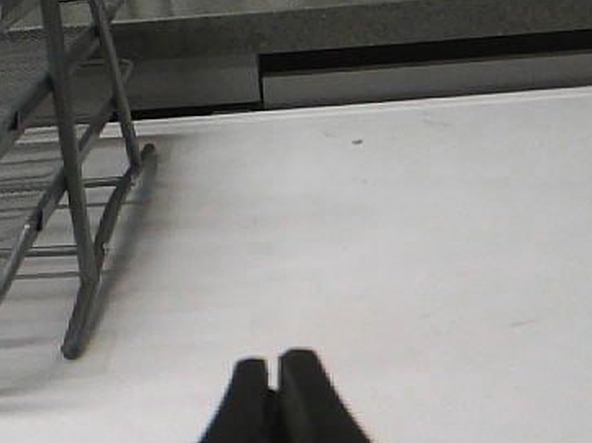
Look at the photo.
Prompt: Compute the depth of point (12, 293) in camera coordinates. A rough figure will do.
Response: Approximately 49 centimeters

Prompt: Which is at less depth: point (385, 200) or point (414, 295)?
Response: Point (414, 295)

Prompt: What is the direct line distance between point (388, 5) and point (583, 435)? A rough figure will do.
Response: Approximately 42 centimeters

